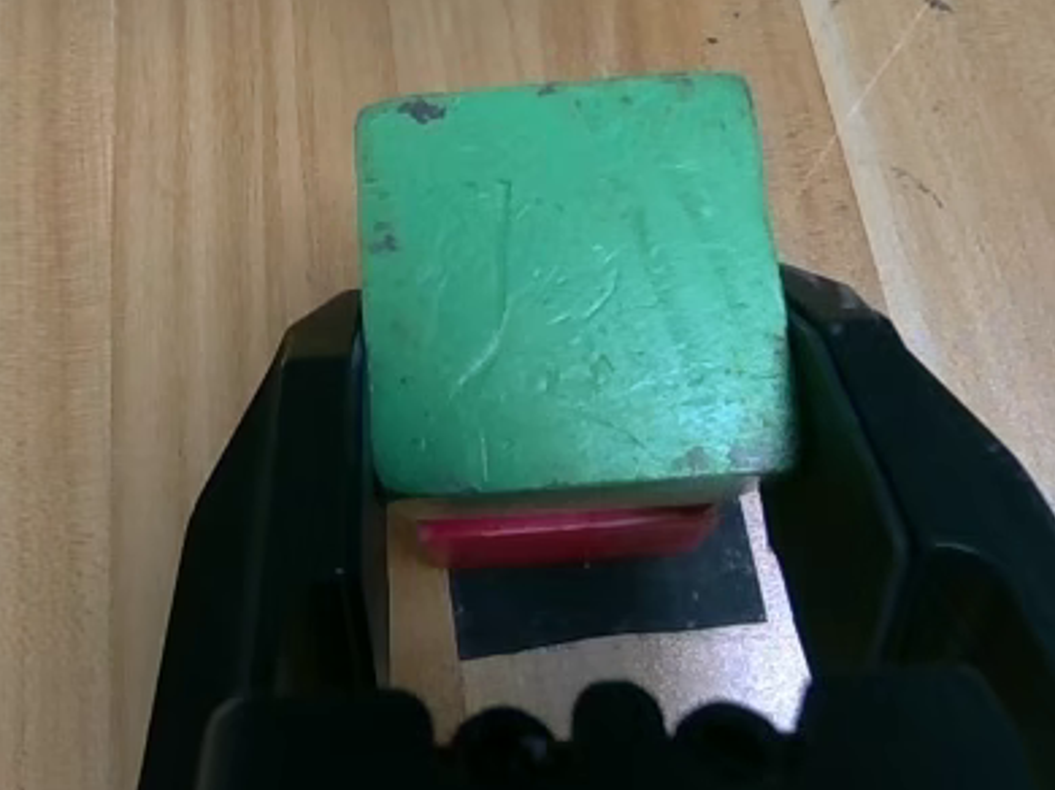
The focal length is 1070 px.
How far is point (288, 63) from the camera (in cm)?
21.4
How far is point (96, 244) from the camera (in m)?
0.203
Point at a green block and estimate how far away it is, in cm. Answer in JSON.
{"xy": [574, 334], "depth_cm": 10.3}
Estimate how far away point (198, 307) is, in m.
0.197
